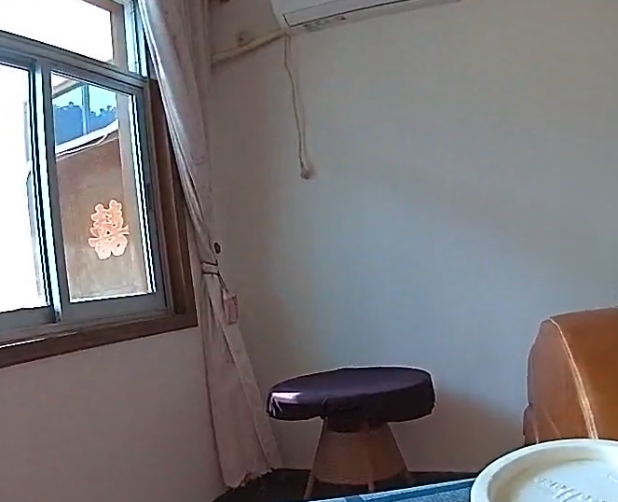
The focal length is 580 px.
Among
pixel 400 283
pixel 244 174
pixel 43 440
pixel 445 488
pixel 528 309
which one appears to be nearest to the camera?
pixel 445 488

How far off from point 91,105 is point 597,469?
7.334 ft

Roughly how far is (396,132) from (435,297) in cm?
72.0

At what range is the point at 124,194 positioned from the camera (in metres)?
2.24

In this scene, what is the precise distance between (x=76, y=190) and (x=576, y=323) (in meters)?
1.68

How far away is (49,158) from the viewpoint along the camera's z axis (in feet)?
5.89

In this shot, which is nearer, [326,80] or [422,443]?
[422,443]

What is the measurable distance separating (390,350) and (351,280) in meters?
0.34

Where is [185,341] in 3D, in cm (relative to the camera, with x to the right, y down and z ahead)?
(-49.9, 36.4, 227.0)

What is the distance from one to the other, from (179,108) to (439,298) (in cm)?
131.9

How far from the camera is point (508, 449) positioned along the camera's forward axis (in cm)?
222.1

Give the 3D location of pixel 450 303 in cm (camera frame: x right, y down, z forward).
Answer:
(59.0, 20.3, 233.7)

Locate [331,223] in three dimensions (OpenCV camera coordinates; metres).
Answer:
(0.098, -0.122, 2.517)

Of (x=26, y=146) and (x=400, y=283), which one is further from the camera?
(x=400, y=283)

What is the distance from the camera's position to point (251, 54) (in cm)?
265.9

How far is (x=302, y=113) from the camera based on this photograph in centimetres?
257.4

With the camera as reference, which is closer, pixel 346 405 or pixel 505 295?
pixel 346 405

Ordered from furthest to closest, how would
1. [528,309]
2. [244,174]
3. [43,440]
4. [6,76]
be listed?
[244,174] > [528,309] > [6,76] > [43,440]

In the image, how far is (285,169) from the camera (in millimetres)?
2590

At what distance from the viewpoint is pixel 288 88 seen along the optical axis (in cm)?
259.6

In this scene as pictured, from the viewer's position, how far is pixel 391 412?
1.86 meters

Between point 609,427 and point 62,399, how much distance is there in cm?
149.5

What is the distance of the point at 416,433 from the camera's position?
2.36m
